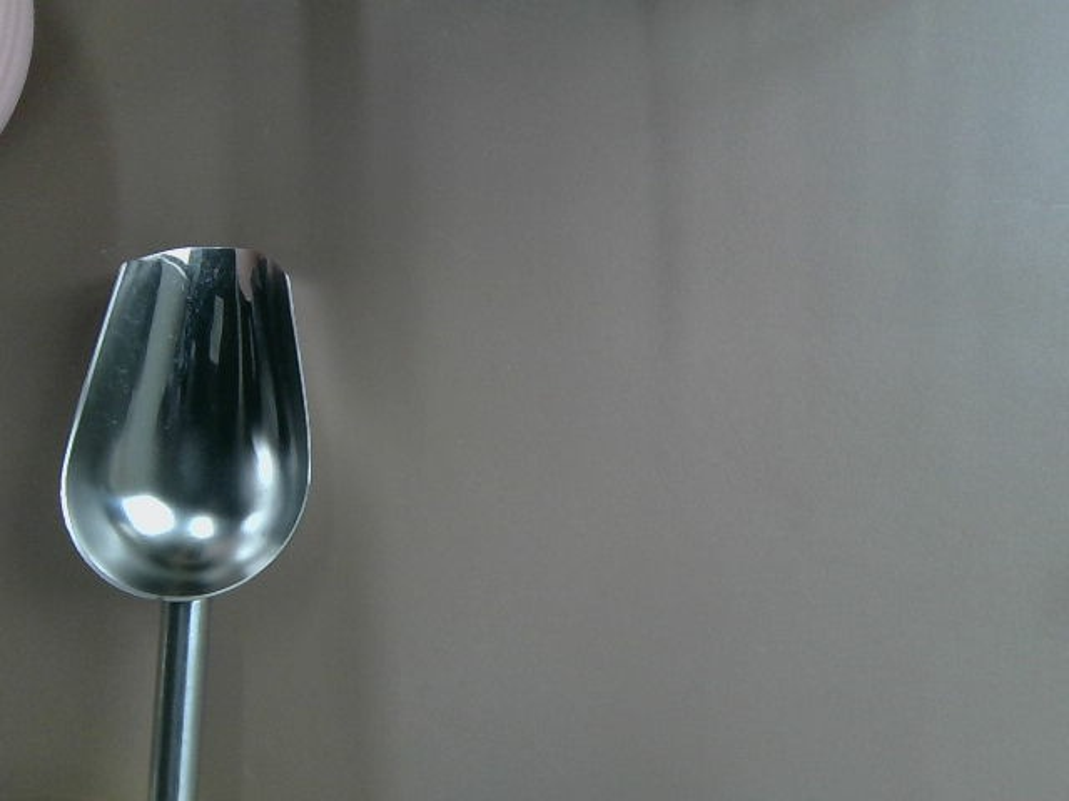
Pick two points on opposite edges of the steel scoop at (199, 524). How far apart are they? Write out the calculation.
Real span ≈ 9.1 cm
Edges: (60, 490), (284, 546)
Apparent span = √((284 − 60)² + (546 − 490)²) = 231 px
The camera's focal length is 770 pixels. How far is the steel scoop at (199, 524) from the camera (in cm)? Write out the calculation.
Depth = focal length × real span / apparent span = 770 × 9.1 / 231 = 30.3 cm
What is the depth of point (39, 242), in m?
0.342
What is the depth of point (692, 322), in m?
0.364
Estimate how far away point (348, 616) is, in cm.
36.2
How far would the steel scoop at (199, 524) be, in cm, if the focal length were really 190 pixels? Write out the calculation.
Depth = focal length × real span / apparent span = 190 × 9.1 / 231 = 7.5 cm
